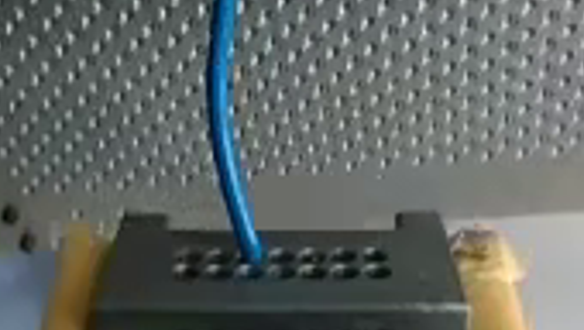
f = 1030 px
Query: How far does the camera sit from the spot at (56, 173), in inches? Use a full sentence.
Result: The z-distance from the camera to the spot at (56, 173) is 23.2 in.
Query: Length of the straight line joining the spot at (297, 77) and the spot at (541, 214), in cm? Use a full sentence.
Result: The spot at (297, 77) and the spot at (541, 214) are 18.4 cm apart.
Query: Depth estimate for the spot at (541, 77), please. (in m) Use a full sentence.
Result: The z-distance from the camera to the spot at (541, 77) is 0.522 m.
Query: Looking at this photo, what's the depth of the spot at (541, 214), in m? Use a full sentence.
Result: The depth of the spot at (541, 214) is 0.613 m.
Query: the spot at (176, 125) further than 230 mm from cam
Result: yes
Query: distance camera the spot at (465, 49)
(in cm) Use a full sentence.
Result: Looking through the camera, the spot at (465, 49) is about 50.9 cm away.
